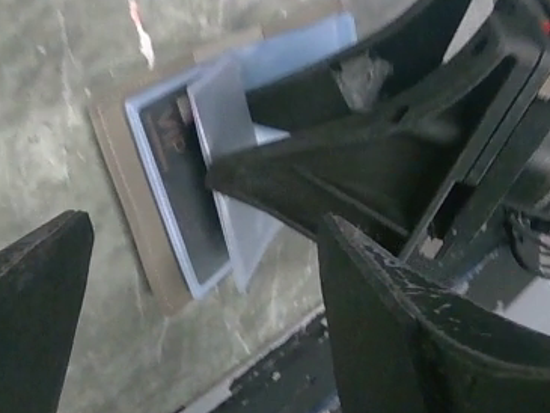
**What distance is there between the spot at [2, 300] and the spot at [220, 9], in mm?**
207 millimetres

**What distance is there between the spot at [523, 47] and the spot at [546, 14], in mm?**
40 millimetres

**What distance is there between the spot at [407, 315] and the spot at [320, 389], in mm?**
295 millimetres

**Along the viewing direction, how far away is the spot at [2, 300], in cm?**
9.1 centimetres

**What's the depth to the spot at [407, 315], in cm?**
8.6 centimetres

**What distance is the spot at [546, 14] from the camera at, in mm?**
199 millimetres

